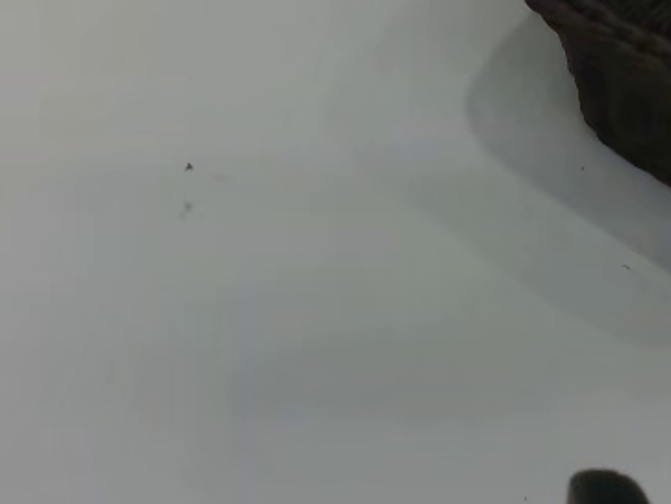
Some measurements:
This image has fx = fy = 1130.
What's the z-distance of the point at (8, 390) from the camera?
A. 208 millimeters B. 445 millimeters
B.
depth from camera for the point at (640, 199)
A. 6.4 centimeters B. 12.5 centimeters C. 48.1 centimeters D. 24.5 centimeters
C.
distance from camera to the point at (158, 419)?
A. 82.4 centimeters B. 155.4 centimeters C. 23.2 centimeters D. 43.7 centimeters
D.
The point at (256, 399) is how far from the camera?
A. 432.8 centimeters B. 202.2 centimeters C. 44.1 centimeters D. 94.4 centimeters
C.
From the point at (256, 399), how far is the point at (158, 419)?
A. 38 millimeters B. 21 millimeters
A.
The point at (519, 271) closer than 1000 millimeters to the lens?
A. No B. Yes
B.
